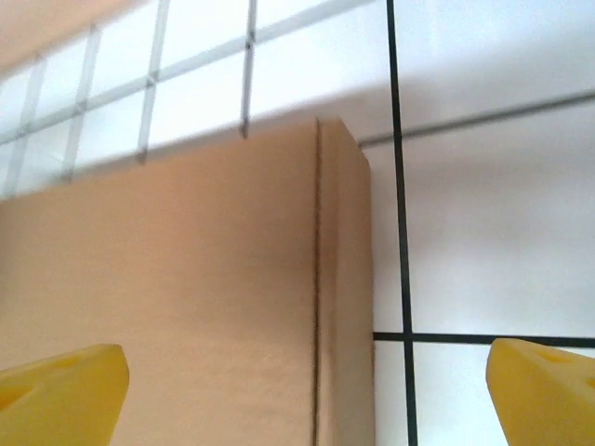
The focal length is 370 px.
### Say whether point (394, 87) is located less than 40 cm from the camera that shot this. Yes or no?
Yes.

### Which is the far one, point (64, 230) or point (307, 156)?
Point (64, 230).

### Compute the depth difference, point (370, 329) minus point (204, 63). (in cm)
-11.0 cm.

